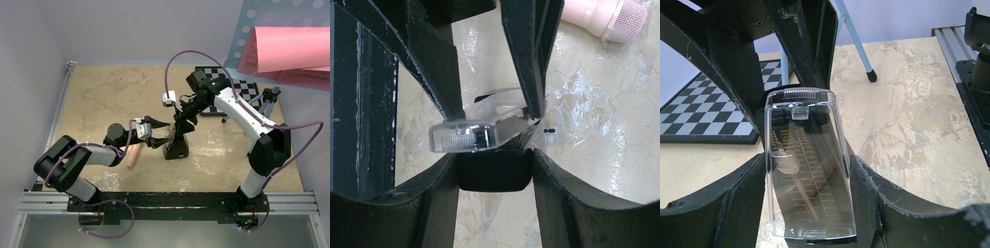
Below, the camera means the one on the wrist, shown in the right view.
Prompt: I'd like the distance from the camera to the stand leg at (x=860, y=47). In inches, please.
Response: 18.1

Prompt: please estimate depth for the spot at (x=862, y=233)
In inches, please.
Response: 4.1

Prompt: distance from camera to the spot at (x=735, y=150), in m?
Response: 0.414

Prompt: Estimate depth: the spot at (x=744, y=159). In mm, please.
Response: 394

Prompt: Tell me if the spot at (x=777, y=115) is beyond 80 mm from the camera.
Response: yes

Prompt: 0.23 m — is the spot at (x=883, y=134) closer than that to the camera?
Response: no

